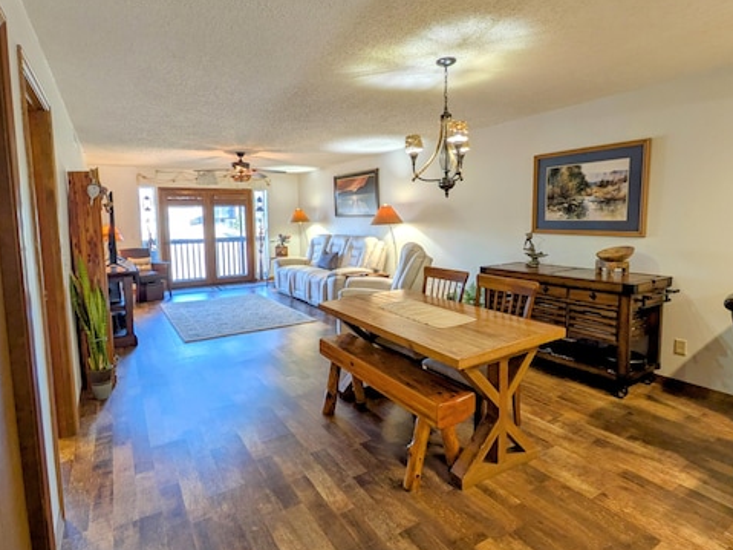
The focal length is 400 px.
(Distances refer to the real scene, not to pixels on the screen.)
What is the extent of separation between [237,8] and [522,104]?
8.78ft

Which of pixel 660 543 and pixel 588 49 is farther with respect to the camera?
pixel 588 49

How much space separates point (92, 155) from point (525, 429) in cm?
611

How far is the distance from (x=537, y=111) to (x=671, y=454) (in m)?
2.82

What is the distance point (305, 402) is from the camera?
2.93m

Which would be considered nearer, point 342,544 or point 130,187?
point 342,544

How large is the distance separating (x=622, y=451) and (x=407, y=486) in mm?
1293

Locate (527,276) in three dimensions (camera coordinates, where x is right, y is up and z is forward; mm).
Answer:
(1318, 1, 3513)

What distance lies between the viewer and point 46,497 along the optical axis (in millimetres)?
1427

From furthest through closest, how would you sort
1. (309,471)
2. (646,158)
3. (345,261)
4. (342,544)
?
(345,261)
(646,158)
(309,471)
(342,544)

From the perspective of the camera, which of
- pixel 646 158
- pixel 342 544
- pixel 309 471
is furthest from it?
pixel 646 158

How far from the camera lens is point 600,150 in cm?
347

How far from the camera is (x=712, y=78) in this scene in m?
2.89

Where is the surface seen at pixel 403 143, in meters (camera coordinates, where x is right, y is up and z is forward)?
(0.44, 1.68, 5.07)

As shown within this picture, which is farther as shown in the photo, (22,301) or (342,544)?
(342,544)

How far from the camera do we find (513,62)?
8.20 ft

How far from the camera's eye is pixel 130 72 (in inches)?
92.3

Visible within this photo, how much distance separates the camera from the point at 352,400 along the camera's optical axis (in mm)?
2976

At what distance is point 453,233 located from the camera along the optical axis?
4.92m

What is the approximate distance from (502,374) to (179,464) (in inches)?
70.9

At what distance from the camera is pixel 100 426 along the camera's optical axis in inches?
99.4

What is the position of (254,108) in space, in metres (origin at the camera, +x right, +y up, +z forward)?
(-0.94, 1.39, 3.21)

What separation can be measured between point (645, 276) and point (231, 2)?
130 inches
